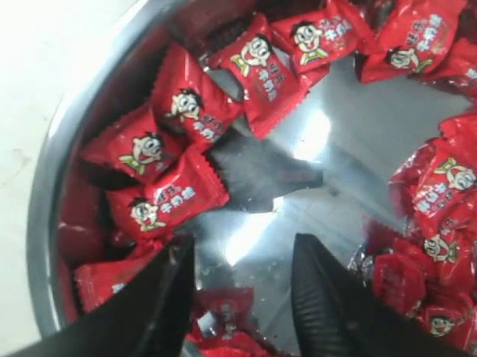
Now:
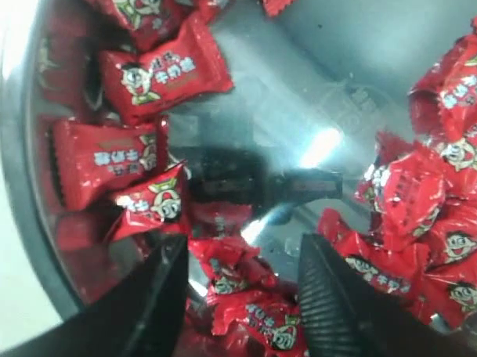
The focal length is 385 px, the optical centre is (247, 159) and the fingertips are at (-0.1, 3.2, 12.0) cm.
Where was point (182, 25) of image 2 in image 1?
[181, 157]
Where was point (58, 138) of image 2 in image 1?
[81, 281]
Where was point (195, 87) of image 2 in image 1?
[196, 208]
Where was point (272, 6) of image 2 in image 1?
[259, 133]
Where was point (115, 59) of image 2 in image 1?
[123, 197]
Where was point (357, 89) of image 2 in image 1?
[343, 189]
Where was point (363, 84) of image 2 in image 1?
[349, 184]
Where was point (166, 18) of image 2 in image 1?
[167, 159]
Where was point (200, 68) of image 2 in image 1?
[200, 192]
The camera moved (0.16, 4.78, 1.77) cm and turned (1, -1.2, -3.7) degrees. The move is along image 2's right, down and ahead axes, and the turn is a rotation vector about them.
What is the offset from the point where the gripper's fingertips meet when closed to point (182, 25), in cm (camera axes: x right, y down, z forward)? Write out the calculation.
In image 1: (181, 157)
Lens distortion: small
With the camera's turn undone = (181, 157) rotated by (-1, 1.2, 3.7) degrees = (189, 160)
Disparity in y = 160 - 25 = 135 px
Pixels from centre = 160 - 159 = 1 px
Depth = (focal length × move down - pixels from centre × move ahead) / disparity = (385 × 4.78 - 1 × 1.77) / 135 = (1840.3 - 1.77) / 135 = 1838.53 / 135 = 13.6 cm
Right of the camera = (x - centre x) × depth / focal length = (182 - 247) × 13.6 / 385 = -2.3 cm
Down from the camera = (y - centre y) × depth / focal length = (25 - 159) × 13.6 / 385 = -4.7 cm
Offset = (right, down, depth) - fingertips = (-2.3, -4.7, 13.6) - (-0.1, 3.2, 12.0) = (-2.2, -7.9, 1.6) cm
Would the fingertips close on that exact spot? no
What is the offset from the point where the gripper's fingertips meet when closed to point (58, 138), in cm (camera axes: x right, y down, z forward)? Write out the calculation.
In image 1: (81, 281)
Lens distortion: small
With the camera's turn undone = (81, 281) rotated by (-1, 1.2, 3.7) degrees = (82, 277)
Disparity in y = 277 - 138 = 139 px
Pixels from centre = 277 - 159 = 118 px
Depth = (focal length × move down - pixels from centre × move ahead) / disparity = (385 × 4.78 - 118 × 1.77) / 139 = (1840.3 - 208.86) / 139 = 1631.44 / 139 = 11.7 cm
Right of the camera = (x - centre x) × depth / focal length = (58 - 247) × 11.7 / 385 = -5.7 cm
Down from the camera = (y - centre y) × depth / focal length = (138 - 159) × 11.7 / 385 = -0.6 cm
Offset = (right, down, depth) - fingertips = (-5.7, -0.6, 11.7) - (-0.1, 3.2, 12.0) = (-5.6, -3.8, -0.3) cm
Would the fingertips close on that exact spot? no
